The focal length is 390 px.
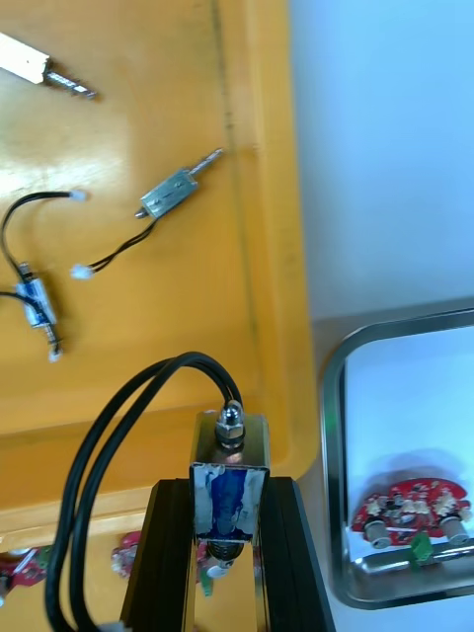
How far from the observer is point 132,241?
230 mm

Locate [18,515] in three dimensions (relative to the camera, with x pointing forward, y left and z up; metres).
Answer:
(0.211, 0.115, -0.116)

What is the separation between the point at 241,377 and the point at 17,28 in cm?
23.4

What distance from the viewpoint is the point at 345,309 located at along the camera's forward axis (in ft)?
0.849

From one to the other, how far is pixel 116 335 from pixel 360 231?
0.555ft

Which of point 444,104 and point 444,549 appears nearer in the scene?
point 444,104

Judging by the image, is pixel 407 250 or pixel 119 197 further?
pixel 407 250

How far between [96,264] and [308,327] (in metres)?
0.132

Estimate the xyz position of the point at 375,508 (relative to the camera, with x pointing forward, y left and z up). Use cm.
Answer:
(29.5, -11.4, -15.5)

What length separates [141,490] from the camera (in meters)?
0.212

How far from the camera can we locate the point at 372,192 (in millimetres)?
236

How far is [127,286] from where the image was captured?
0.240 meters

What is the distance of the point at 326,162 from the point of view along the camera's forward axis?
0.749 ft

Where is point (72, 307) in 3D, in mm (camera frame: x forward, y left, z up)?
(242, 97, -1)

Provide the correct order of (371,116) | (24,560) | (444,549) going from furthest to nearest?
(444,549) → (24,560) → (371,116)

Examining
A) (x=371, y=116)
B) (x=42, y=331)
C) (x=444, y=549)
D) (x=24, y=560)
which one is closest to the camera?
(x=371, y=116)

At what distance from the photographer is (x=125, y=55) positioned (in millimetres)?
201

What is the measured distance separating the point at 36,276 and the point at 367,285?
0.209 m

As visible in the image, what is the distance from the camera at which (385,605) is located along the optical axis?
1.029 feet

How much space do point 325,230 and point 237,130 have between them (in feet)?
0.260

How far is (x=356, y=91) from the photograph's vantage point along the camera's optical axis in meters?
0.217

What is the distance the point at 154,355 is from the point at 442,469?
0.248 m

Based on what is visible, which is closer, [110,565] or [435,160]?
[435,160]
